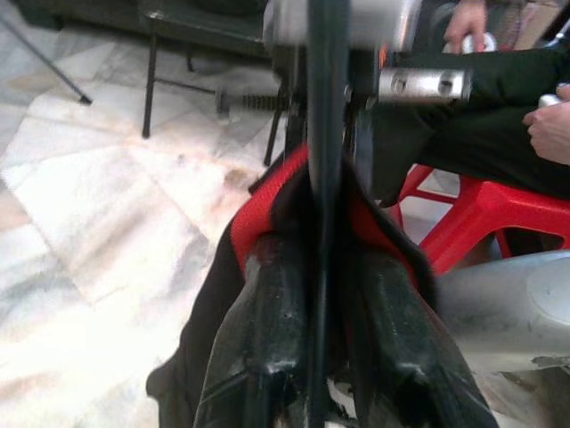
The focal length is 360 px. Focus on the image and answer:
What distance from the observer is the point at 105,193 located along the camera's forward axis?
40.42 inches

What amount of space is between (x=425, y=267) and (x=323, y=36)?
0.050m

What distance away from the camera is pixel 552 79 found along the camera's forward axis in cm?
61.4

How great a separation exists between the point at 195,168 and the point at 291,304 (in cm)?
112.1

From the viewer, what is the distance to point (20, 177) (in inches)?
39.81

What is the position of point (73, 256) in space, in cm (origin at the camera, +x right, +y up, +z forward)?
(-53.9, -9.6, 90.3)

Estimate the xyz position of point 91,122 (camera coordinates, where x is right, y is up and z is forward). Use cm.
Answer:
(-64.8, 31.4, 118.0)

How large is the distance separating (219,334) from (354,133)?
0.118m

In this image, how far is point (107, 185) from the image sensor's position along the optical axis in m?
1.044

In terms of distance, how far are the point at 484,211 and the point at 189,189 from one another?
782 mm

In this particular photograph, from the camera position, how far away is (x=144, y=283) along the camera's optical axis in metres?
0.895

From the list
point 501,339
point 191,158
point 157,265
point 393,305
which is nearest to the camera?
point 393,305

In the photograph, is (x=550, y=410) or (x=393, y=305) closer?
(x=393, y=305)

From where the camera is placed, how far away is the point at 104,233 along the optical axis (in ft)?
3.130

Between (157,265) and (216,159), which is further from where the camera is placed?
(216,159)

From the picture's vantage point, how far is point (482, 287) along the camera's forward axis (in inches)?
12.58

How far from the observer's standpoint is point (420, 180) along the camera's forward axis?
98.8 cm

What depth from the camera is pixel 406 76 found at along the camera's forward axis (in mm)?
156

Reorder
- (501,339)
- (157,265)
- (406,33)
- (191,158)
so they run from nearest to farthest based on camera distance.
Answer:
(406,33), (501,339), (157,265), (191,158)

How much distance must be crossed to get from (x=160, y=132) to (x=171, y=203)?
0.305m

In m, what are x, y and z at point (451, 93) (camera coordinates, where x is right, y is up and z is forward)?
(0.072, 0.055, 0.158)

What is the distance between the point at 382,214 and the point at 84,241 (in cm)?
101.6
